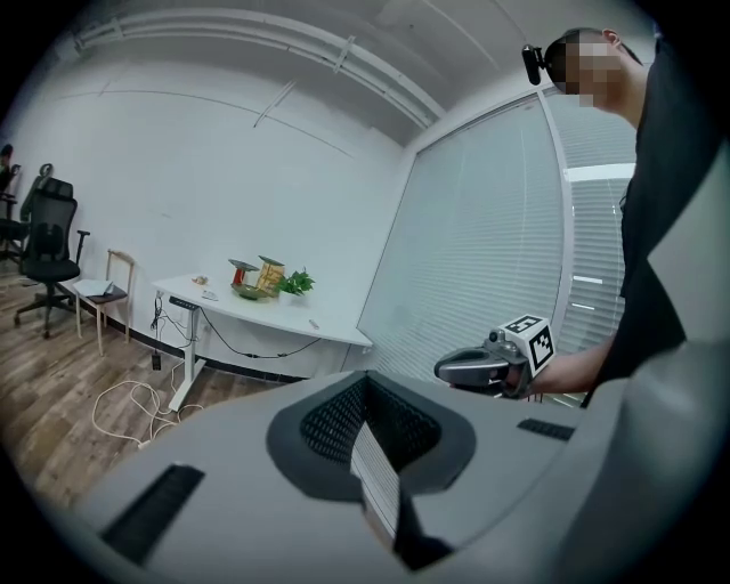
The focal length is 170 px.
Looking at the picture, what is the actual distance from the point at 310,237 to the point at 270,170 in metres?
0.647

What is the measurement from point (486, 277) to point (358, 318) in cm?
91.8

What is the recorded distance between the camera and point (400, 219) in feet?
4.095

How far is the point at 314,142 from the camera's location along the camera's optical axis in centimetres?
120.3

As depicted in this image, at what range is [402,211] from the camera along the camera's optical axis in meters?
1.267

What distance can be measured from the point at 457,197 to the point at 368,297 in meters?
0.883

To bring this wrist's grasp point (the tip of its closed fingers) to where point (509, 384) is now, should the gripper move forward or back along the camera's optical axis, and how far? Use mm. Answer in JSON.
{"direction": "forward", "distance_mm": 93}

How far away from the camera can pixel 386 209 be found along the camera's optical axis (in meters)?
1.449

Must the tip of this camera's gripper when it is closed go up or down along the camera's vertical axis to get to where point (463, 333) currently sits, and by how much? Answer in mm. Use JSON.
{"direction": "down", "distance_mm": 127}

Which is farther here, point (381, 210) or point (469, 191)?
point (381, 210)

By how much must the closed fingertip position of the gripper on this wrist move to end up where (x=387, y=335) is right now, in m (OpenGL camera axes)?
(0.128, -0.225, -0.888)

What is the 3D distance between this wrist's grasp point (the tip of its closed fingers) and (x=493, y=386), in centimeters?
25.6

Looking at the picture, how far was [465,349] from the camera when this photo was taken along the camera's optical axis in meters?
0.277

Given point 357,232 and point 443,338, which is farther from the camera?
point 357,232

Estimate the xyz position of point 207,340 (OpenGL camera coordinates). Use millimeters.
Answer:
(-1244, -407, -1051)

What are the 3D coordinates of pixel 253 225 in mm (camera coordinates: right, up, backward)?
(-835, 484, -1129)

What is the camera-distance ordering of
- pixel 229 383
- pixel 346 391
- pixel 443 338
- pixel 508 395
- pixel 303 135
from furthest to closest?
pixel 303 135 > pixel 229 383 > pixel 443 338 > pixel 508 395 > pixel 346 391

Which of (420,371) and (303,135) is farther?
(303,135)

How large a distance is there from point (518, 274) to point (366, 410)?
0.708 meters

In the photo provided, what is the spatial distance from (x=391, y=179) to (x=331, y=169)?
0.610 m

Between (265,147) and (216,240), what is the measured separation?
0.838m

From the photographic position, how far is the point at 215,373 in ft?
3.412

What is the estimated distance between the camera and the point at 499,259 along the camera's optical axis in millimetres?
582

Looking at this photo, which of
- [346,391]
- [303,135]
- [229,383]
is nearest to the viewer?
[346,391]

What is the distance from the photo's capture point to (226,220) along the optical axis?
40.58 inches

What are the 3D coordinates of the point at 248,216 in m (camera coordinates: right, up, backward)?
(-0.876, 0.552, -1.098)

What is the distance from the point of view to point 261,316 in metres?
0.767
